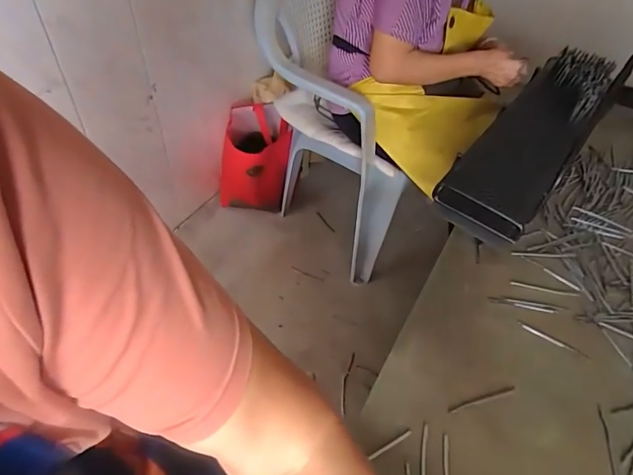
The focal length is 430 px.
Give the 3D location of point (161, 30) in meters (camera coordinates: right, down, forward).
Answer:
(-0.372, -0.494, 0.988)

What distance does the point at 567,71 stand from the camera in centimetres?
91.9

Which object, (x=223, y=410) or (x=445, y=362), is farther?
(x=445, y=362)

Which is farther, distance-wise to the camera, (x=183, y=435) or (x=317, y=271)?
(x=317, y=271)

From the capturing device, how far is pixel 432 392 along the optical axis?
0.573 metres

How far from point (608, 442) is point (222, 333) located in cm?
56.6

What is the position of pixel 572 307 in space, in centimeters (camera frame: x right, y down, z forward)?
(39.3, 10.7, 67.7)

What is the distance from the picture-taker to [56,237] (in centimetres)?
16.9

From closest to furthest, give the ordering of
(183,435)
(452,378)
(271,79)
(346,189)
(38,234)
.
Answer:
(38,234)
(183,435)
(452,378)
(271,79)
(346,189)

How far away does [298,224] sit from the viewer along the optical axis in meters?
1.340

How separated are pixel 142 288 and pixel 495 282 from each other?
2.016ft

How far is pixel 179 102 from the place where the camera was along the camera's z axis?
3.728 ft

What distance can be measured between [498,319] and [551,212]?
10.69 inches

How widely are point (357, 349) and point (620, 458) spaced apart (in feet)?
2.266

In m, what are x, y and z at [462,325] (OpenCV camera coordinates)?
(0.210, 0.126, 0.632)

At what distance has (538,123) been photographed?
927mm

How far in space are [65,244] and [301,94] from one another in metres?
0.993

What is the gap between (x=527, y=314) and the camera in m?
0.659

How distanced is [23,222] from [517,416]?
1.968 ft

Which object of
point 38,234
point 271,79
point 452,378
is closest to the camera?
point 38,234

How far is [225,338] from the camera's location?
0.232m

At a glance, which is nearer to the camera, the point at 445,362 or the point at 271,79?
the point at 445,362

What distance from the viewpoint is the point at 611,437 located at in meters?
0.564
